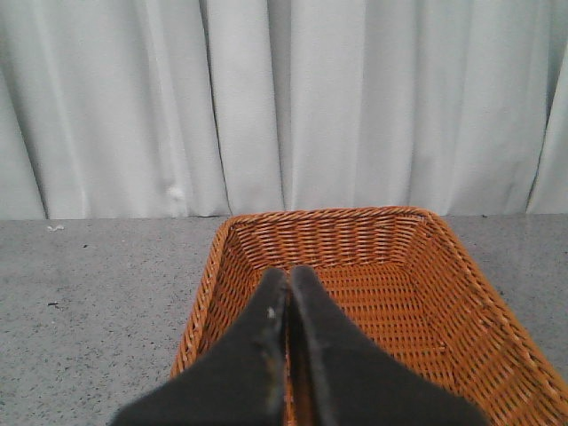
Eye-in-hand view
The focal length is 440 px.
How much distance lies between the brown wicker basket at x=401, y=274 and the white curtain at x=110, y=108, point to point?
About 428 mm, straight-line.
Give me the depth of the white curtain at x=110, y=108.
Maybe 590 mm.
